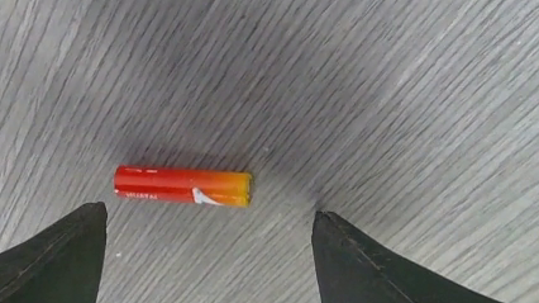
the red-orange battery at pixel 134,181 grip opening ... 1 cm
depth to the red-orange battery at pixel 134,181 ... 16 cm
object length the red-orange battery at pixel 134,181 ... 4 cm
